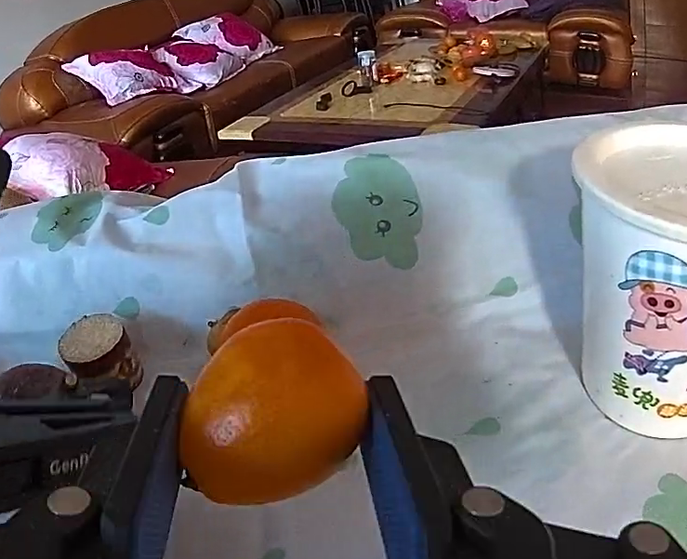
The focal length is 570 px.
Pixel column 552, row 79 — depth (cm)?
Roughly 292.4 cm

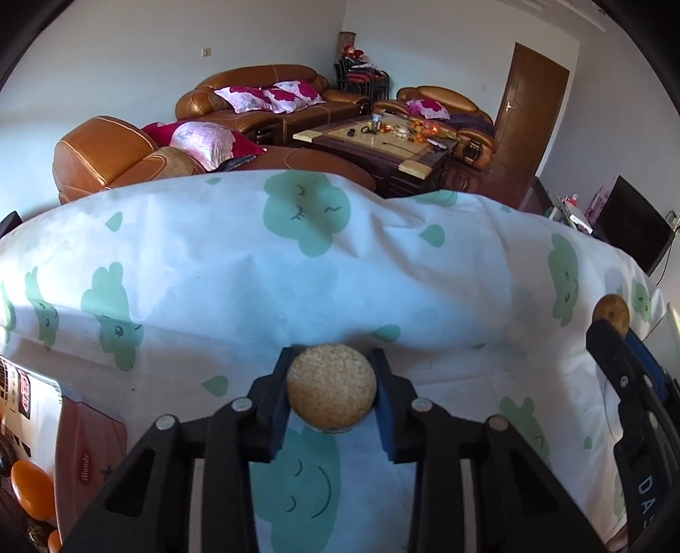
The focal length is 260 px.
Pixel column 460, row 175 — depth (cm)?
Roughly 241.1 cm

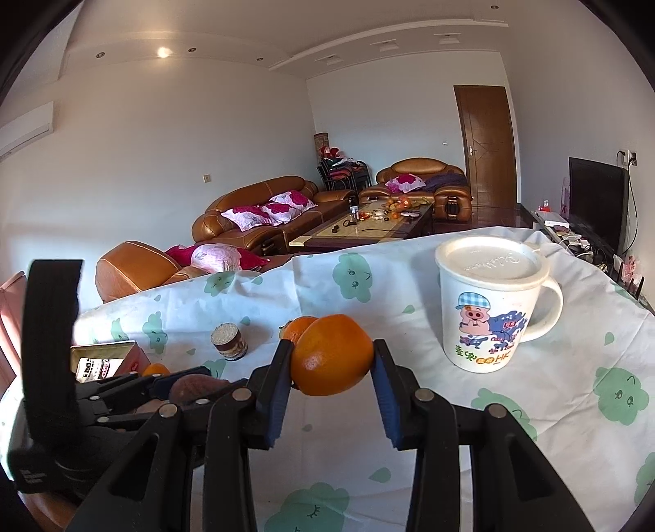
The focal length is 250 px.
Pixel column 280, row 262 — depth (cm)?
Roughly 156.5 cm

